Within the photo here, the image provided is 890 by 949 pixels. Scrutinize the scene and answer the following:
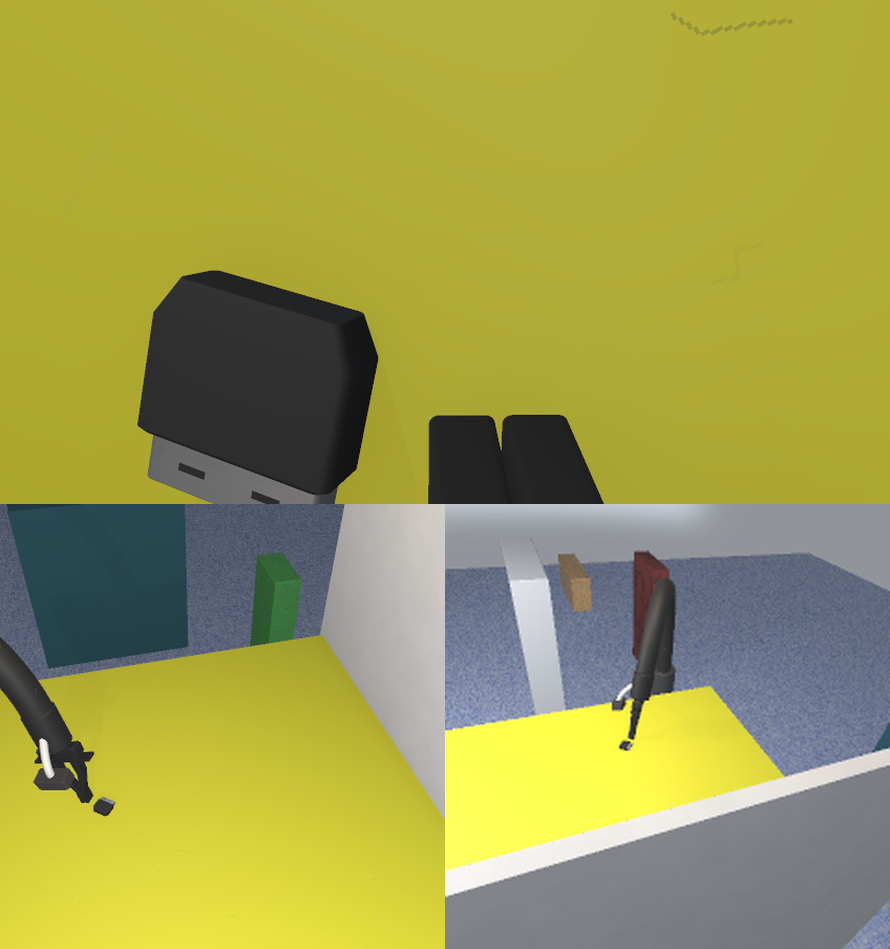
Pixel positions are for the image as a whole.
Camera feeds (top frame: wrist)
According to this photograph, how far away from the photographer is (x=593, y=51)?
0.308 feet

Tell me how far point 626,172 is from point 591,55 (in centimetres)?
1.6

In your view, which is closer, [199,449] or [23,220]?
[199,449]

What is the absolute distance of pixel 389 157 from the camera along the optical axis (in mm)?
104

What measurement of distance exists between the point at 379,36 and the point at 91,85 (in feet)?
0.17

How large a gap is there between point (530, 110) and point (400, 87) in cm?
1.9

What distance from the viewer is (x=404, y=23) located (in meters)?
0.10

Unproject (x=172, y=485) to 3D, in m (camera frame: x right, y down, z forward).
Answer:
(-0.041, 0.035, 0.109)

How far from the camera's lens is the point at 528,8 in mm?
96

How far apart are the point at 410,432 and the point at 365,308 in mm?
19

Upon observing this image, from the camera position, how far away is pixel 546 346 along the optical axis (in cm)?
9.9

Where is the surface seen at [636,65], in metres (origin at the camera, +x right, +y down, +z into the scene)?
(0.024, -0.024, 0.092)

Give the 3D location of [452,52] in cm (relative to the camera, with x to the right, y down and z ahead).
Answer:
(0.1, -2.7, 9.9)

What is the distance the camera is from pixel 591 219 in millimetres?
96

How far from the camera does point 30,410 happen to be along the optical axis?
0.13m

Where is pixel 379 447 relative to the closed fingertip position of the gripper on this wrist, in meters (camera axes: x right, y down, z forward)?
(-0.017, -0.002, 0.011)

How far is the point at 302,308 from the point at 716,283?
0.181 feet

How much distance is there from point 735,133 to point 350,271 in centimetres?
5.6

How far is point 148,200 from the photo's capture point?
4.61 inches

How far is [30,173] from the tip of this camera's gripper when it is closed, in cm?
9.4

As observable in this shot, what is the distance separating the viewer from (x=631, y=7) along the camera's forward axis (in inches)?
3.62

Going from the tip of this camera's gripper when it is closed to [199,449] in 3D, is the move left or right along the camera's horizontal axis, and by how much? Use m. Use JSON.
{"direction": "left", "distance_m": 0.043}
